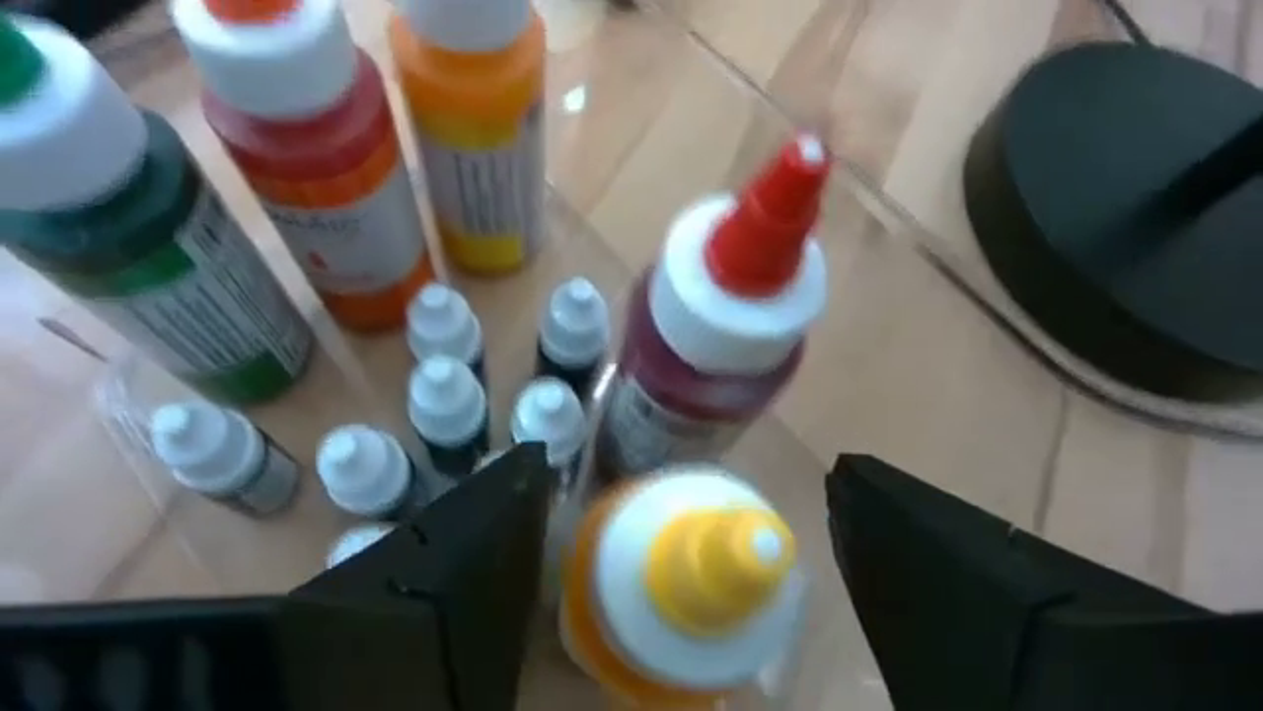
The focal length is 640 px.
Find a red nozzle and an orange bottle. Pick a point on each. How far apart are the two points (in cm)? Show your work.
Red nozzle: pixel (758, 241), depth ≈ 9.0 cm
Orange bottle: pixel (474, 129), depth ≈ 14.8 cm
Difference across the image ≈ 6.6 cm
Depth difference = 14.8 - 9.0 = 5.8 cm
Straight-line distance = √(difference across the image² + depth difference²) = √(6.6² + 5.8²) = 8.8 cm
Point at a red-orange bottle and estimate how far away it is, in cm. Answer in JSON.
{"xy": [314, 168], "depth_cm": 12.9}
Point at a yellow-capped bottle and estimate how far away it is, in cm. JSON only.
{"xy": [679, 579], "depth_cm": 7.7}
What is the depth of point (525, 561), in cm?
8.7
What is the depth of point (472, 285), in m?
0.206
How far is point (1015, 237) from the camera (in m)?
0.222
